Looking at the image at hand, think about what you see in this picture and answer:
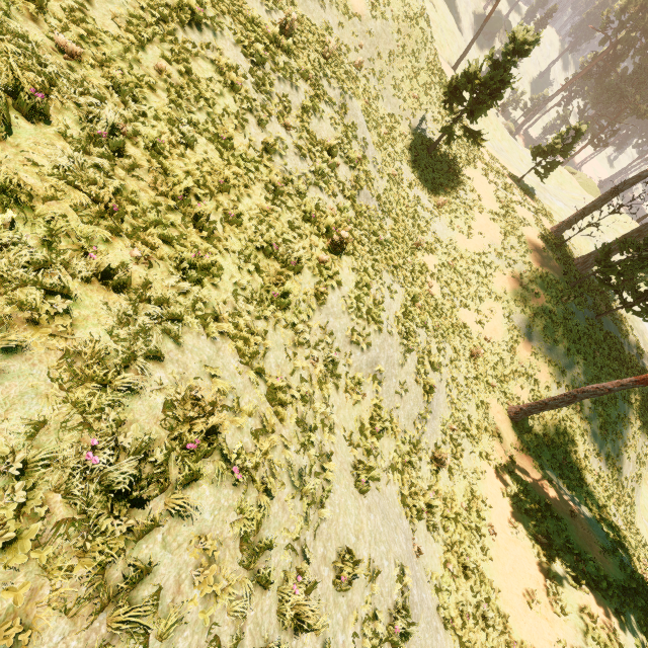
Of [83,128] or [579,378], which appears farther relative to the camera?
[579,378]

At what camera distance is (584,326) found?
23.8 meters

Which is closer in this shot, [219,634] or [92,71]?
[219,634]

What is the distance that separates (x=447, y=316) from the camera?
18.8m

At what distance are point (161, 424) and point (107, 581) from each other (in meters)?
1.28

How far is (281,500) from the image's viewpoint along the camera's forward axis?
4434 millimetres

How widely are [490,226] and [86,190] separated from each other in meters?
26.3

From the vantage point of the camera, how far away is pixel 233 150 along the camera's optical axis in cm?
827

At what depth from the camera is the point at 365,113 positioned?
60.3 ft

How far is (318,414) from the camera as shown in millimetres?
6793

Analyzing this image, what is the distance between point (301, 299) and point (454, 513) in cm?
1028

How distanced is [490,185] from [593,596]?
26.9 metres

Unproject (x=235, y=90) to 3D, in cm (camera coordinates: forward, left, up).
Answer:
(874, 239, 630)

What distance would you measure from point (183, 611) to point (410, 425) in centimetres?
985

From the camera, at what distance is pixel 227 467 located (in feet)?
12.5

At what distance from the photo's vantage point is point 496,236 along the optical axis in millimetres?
24156

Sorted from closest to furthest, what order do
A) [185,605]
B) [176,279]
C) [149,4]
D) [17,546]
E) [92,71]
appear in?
[17,546] < [185,605] < [176,279] < [92,71] < [149,4]

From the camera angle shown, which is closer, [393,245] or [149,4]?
[149,4]

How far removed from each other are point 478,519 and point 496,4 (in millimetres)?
57483

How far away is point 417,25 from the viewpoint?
24.2 m

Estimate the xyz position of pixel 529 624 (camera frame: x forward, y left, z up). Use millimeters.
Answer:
(10734, -6793, -9946)

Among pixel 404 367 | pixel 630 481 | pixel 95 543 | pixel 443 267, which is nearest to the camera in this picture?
pixel 95 543

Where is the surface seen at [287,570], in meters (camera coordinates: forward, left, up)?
(4.07, 0.46, -3.10)
